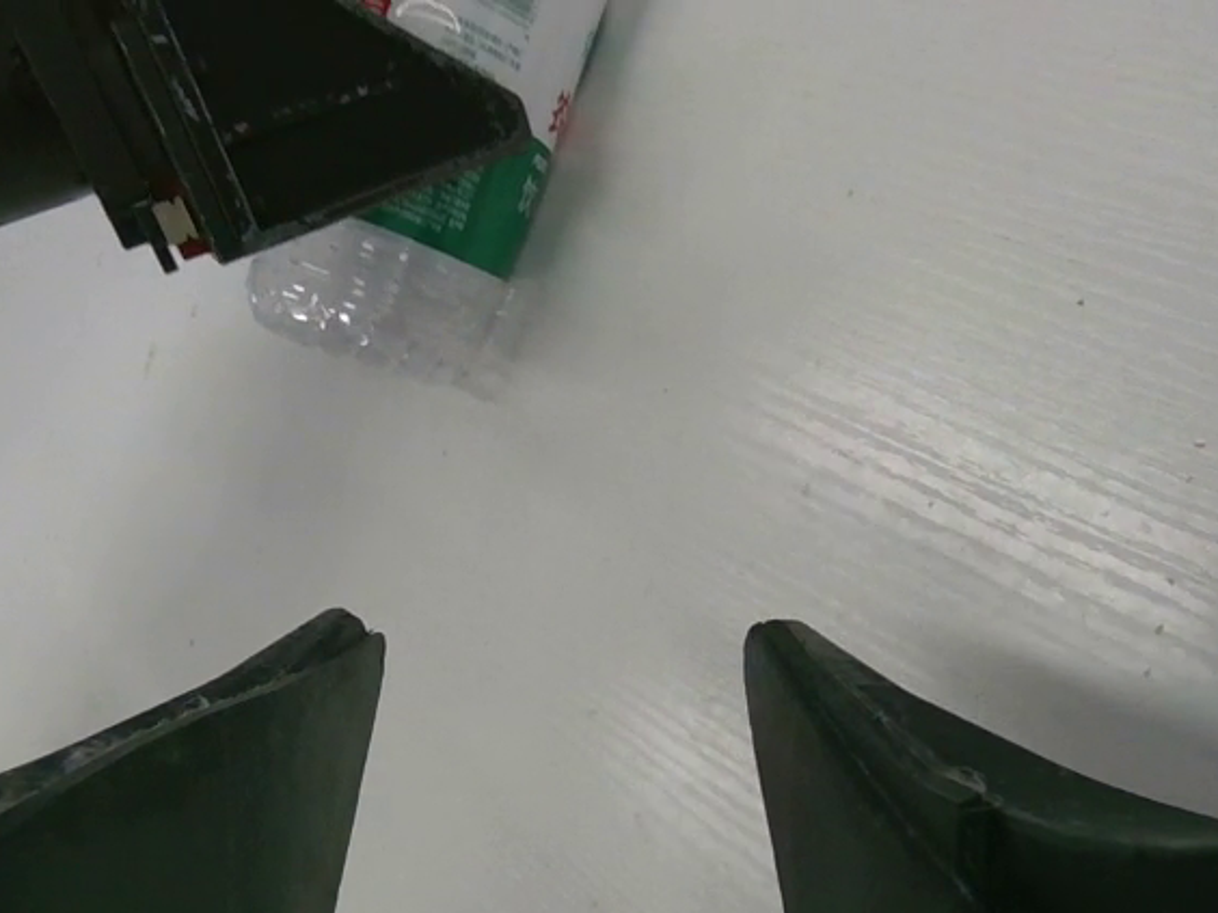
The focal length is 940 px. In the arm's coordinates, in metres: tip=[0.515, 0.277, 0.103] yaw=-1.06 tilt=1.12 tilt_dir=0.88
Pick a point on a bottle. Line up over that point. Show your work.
Bottle: at (400, 281)
Where the gripper would land: (779, 630)
Offset right in the image ~ -0.087 m
Offset up in the image ~ 0.091 m
Image right, in the arm's axes = (cos(yaw), sin(yaw)) = (cos(-1.06), sin(-1.06)) = (0.489, -0.872)
Image up, in the arm's axes = (-sin(yaw), cos(yaw)) = (0.872, 0.489)
Move = offset right * image right + offset up * image up = -0.087 * (0.489, -0.872) + 0.091 * (0.872, 0.489) = (0.037, 0.120) m
New position = tip + move = (0.515, 0.277) + (0.037, 0.120) = (0.552, 0.397) m
Distance to move = sqrt(0.037**2 + 0.120**2) = 0.126 m
Lined up before the move (within 0.02 m)? 0.126 >= 0.02, so no
